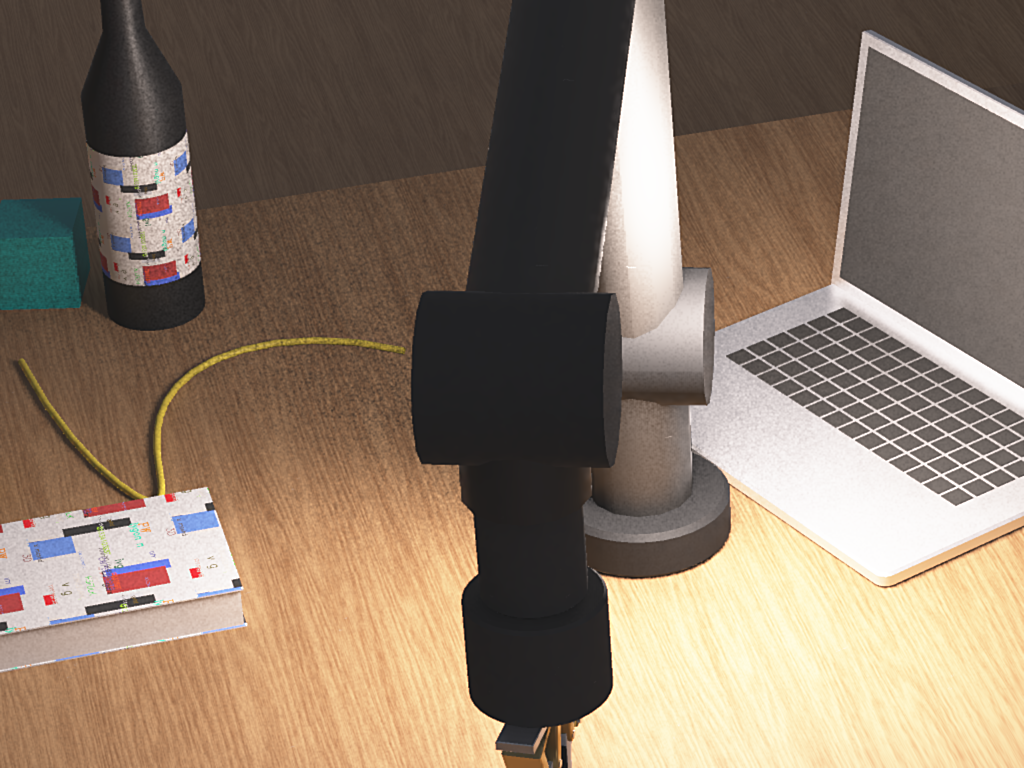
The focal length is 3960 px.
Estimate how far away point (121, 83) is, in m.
2.934
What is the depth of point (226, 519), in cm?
279.8
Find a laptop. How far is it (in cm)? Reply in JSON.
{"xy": [894, 340], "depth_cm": 293.3}
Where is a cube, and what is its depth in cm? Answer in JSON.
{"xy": [42, 253], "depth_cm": 304.6}
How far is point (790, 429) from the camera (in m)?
2.837
